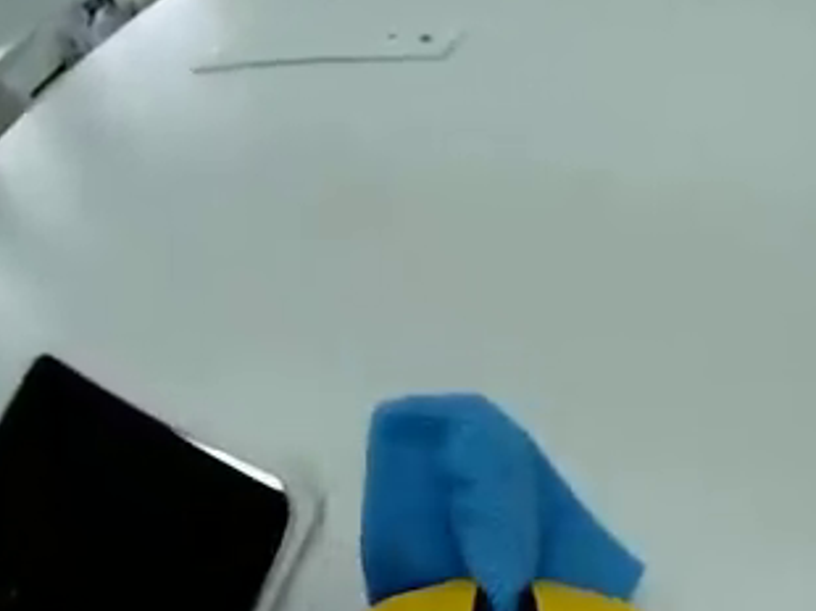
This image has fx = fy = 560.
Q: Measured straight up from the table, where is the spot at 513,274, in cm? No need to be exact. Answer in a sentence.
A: Relative to the table, the height of the spot at 513,274 is 0 cm.
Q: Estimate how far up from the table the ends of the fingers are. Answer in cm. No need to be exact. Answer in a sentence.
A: To bring its tips level with the table, the hand must descend 5 cm.
